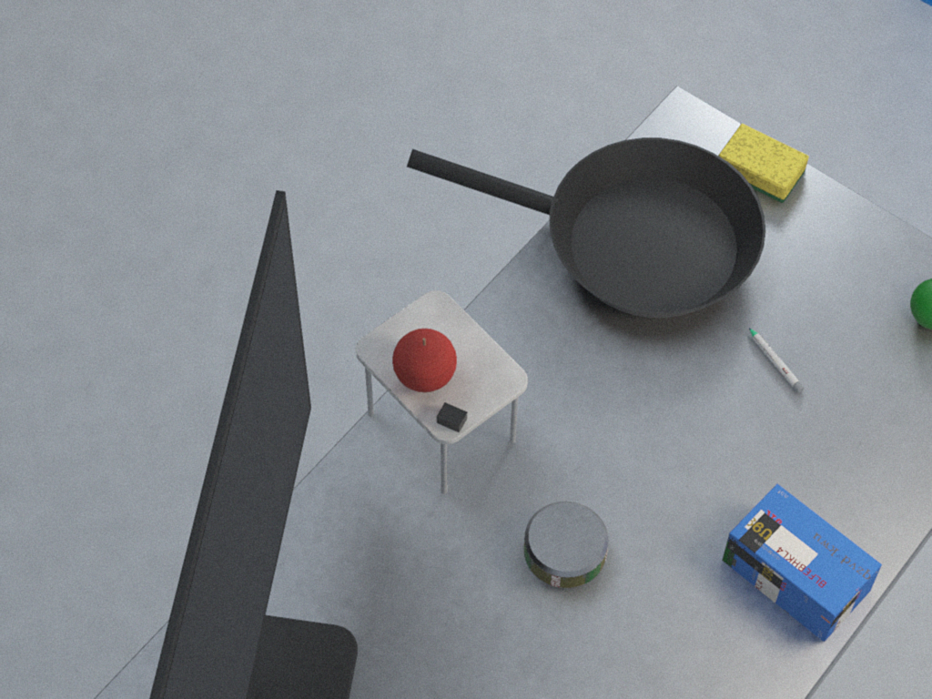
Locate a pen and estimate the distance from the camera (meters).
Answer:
(776,361), 2.112 meters

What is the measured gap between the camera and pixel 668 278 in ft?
7.132

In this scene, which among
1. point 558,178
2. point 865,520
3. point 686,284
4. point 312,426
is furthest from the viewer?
point 558,178

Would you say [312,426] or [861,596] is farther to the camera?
[312,426]

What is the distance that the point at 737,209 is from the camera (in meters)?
2.205

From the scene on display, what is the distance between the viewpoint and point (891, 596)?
2734mm

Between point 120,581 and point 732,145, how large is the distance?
108.8 cm

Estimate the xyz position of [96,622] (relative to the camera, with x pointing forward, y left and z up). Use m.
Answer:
(2.706, 0.512, -0.378)

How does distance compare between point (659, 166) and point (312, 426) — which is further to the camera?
point (312, 426)

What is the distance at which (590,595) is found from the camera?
6.481 feet

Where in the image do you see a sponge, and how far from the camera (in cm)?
[764, 162], 223.0 cm

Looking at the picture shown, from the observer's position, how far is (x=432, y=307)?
200.2cm

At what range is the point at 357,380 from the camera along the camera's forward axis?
2.913 metres

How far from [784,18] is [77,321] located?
4.201ft

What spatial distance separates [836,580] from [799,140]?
1374 mm

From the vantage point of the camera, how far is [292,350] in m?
1.798

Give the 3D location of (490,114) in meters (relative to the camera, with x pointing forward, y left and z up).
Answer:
(3.181, -0.039, 0.383)

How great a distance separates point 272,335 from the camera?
5.516ft

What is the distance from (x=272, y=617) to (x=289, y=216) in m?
1.222
